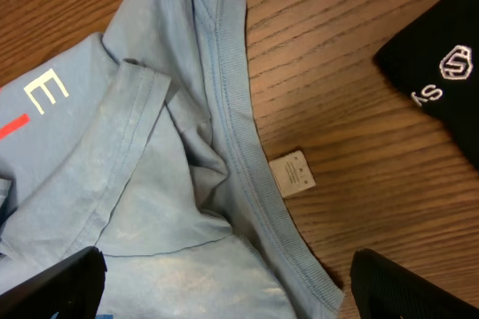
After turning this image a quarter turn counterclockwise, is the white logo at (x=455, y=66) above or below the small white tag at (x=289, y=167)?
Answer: above
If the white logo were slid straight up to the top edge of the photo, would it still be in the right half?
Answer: yes
